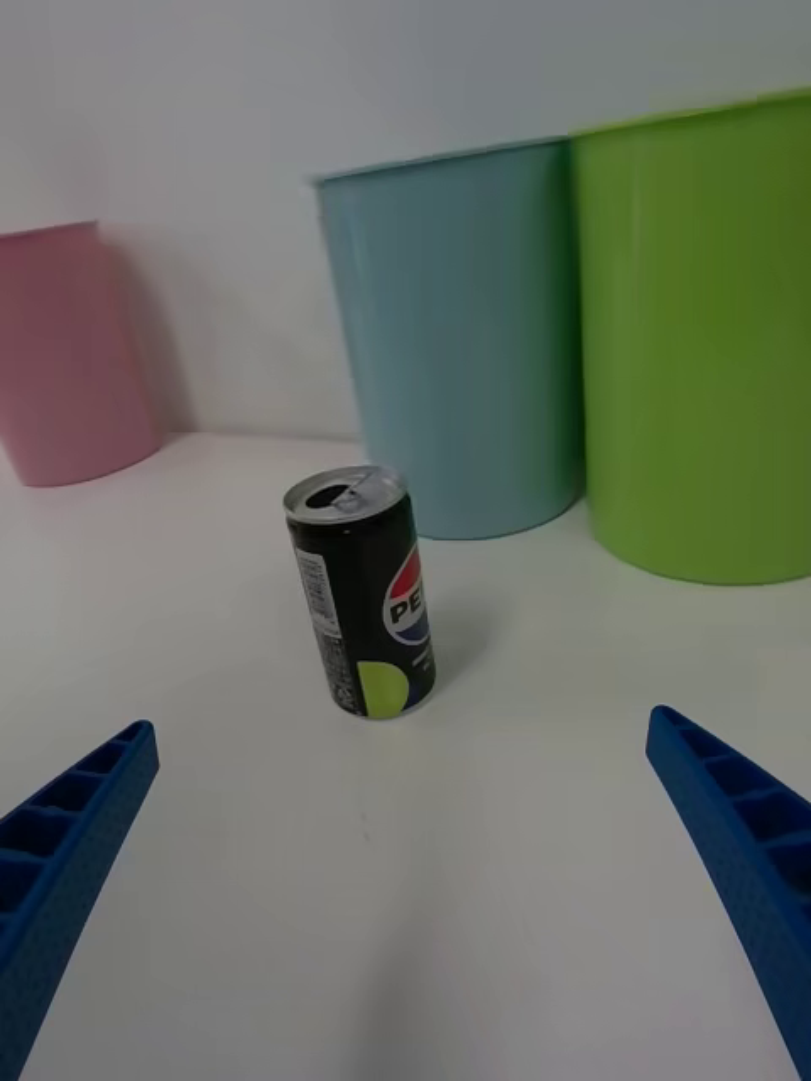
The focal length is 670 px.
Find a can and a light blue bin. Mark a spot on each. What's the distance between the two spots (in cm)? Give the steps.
Can: at (355, 546), depth ≈ 25.8 cm
Light blue bin: at (460, 313), depth ≈ 36.3 cm
Offset in the image plane ≈ 13.7 cm
Depth offset = 36.3 - 25.8 = 10.5 cm
Straight-line distance = √(offset in the image plane² + depth offset²) = √(13.7² + 10.5²) = 17.3 cm
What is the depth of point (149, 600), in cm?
42.8
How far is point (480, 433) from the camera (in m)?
0.40
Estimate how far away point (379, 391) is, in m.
0.41
